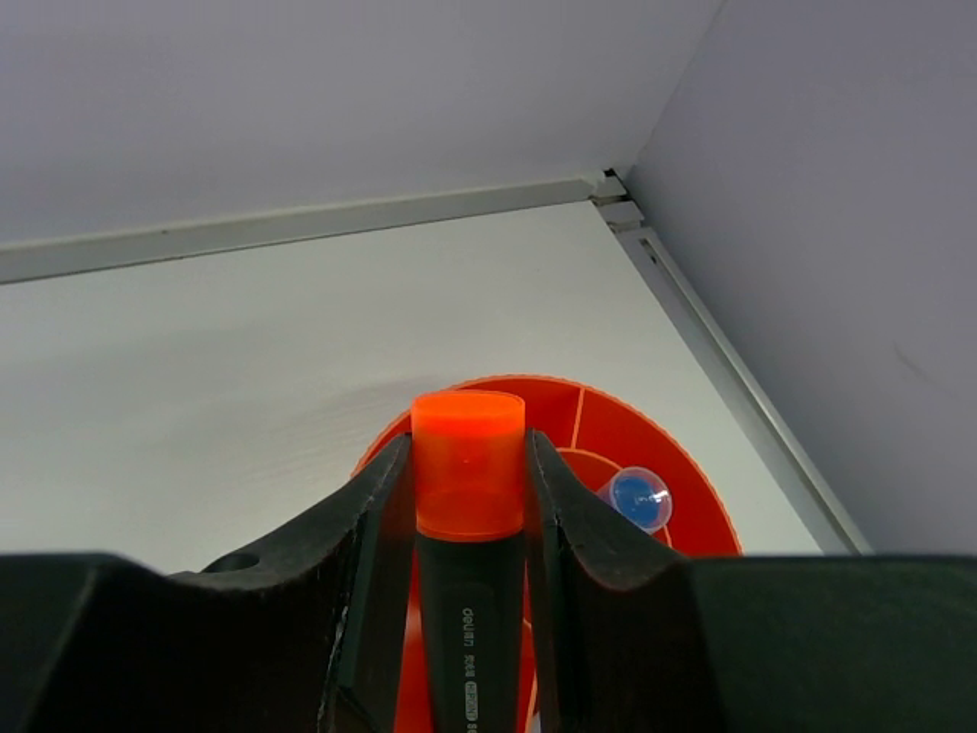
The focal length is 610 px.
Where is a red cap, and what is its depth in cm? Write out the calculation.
Location: (469, 434)
Edge pixels: (467, 391), (467, 541)
Span in pixels = 541 - 391 = 150 px
True span ≈ 3.5 cm
Distance from the camera = focal length · true span / span in pixels = 610 · 3.5 / 150 = 14.2 cm
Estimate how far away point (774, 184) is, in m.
0.392
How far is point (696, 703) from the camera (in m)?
0.035
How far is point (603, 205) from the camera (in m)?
0.481
